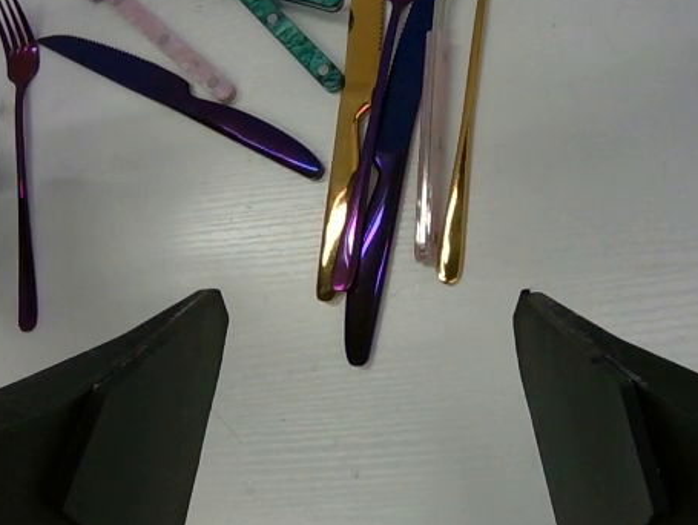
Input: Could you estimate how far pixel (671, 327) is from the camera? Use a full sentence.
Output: Relative to the camera, pixel (671, 327) sits at a depth of 253 mm.
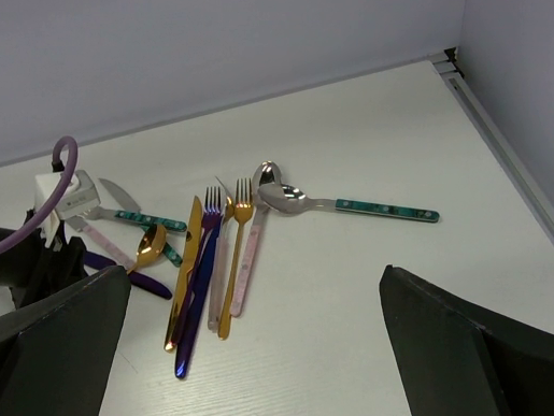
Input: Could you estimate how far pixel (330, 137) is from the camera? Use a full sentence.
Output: Relative to the camera, pixel (330, 137) sits at a depth of 595 mm.
